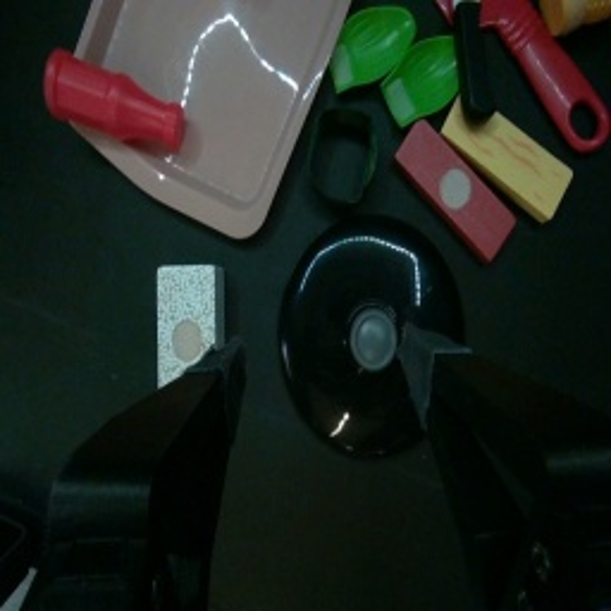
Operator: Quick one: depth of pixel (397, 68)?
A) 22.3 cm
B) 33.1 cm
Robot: A) 22.3 cm
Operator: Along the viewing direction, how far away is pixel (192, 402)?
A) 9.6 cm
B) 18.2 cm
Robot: A) 9.6 cm
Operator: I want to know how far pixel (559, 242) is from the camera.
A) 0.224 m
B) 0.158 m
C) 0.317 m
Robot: A) 0.224 m
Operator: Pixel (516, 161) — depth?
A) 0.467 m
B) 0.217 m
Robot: B) 0.217 m
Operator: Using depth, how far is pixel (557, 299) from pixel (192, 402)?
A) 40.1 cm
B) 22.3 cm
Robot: B) 22.3 cm
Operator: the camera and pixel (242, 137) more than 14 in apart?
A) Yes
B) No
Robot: B) No
